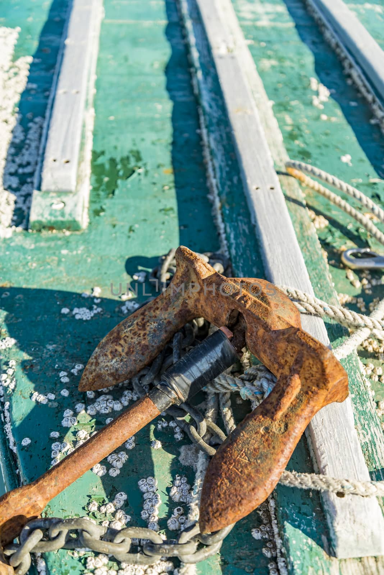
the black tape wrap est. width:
5 centimeters
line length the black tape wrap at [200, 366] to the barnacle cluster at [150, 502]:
18 centimeters
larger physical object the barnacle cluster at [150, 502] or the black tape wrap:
The black tape wrap
